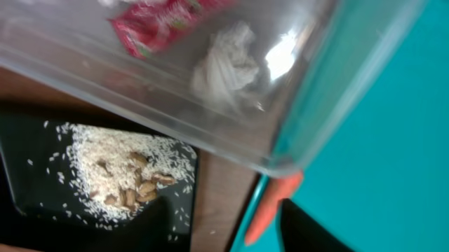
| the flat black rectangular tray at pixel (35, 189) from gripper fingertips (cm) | 32.7 |
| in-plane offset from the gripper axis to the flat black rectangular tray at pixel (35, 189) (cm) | left 25.1; down 13.5 |
